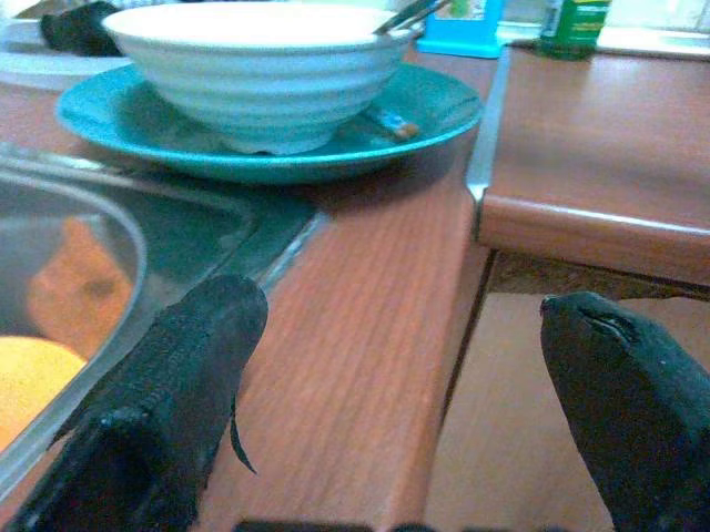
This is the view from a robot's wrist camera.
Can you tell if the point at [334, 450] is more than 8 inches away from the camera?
No.

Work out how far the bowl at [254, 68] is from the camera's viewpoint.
7.2 inches.

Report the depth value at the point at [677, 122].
13.7 inches.

